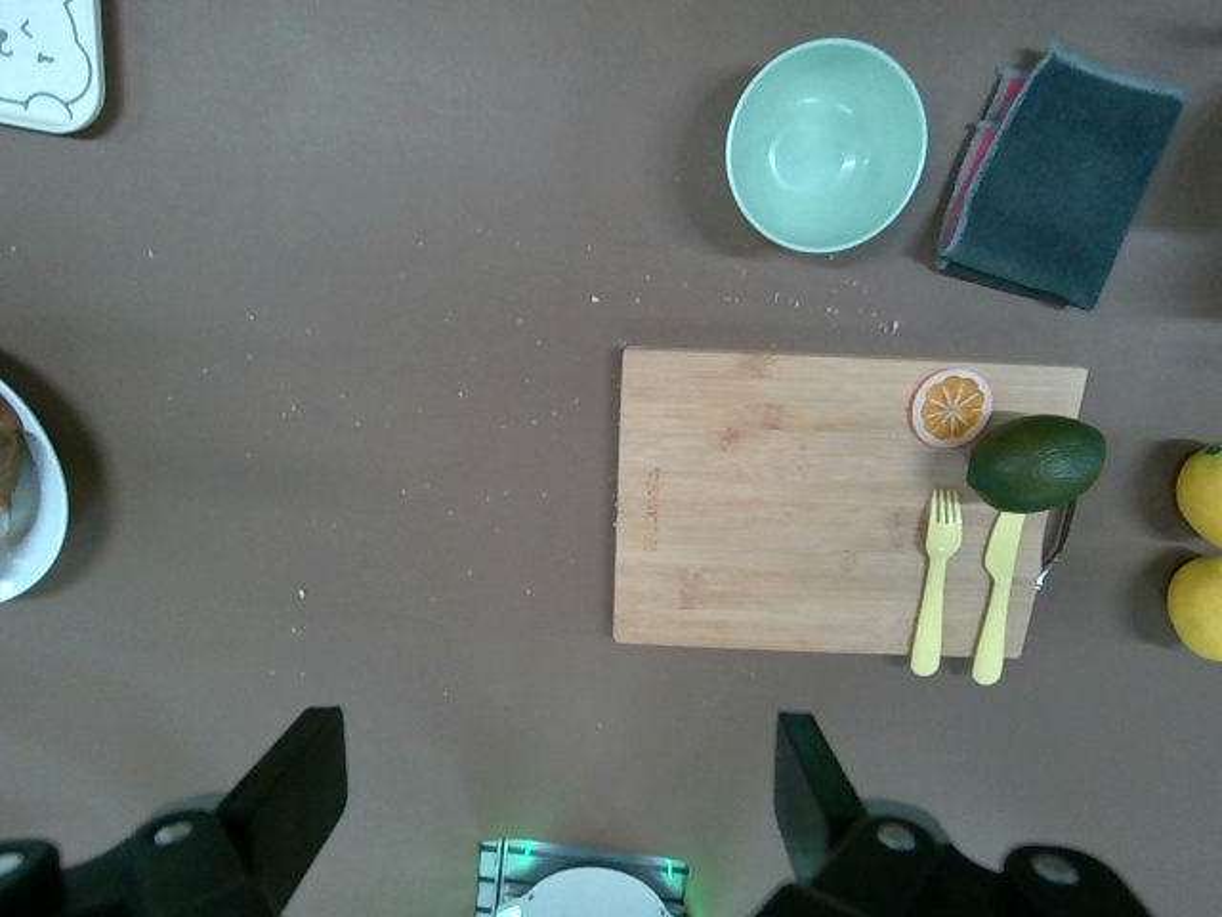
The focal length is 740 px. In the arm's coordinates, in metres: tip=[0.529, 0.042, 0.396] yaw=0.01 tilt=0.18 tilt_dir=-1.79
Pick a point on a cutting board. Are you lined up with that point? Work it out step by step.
Cutting board: at (778, 478)
Where the gripper would land: (617, 386)
Error right in the picture ≈ 0.119 m
Error up in the picture ≈ -0.068 m
Picture right, in the arm's axes = (cos(yaw), sin(yaw)) = (cos(0.01), sin(0.01)) = (1.000, 0.010)
Picture up, in the arm's axes = (-sin(yaw), cos(yaw)) = (-0.010, 1.000)
Move = error right × picture right + error up × picture up = 0.119 × (1.000, 0.010) + (-0.068) × (-0.010, 1.000) = (0.120, -0.067) m
Goal = tip + move = (0.529, 0.042) + (0.120, -0.067) = (0.649, -0.025) m
Distance to move = √(0.120² + (-0.067)²) = 0.137 m
Lined up (within 0.02 m)? 0.137 ≥ 0.02, so no
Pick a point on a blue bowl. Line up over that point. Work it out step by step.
Blue bowl: at (829, 132)
Where the gripper would land: (617, 386)
Error right in the picture ≈ 0.139 m
Error up in the picture ≈ 0.169 m
Picture right, in the arm's axes = (cos(yaw), sin(yaw)) = (cos(0.01), sin(0.01)) = (1.000, 0.010)
Picture up, in the arm's axes = (-sin(yaw), cos(yaw)) = (-0.010, 1.000)
Move = error right × picture right + error up × picture up = 0.139 × (1.000, 0.010) + 0.169 × (-0.010, 1.000) = (0.137, 0.170) m
Goal = tip + move = (0.529, 0.042) + (0.137, 0.170) = (0.666, 0.212) m
Distance to move = √(0.137² + 0.170²) = 0.218 m
Lined up before the move (within 0.02 m)? 0.218 ≥ 0.02, so no
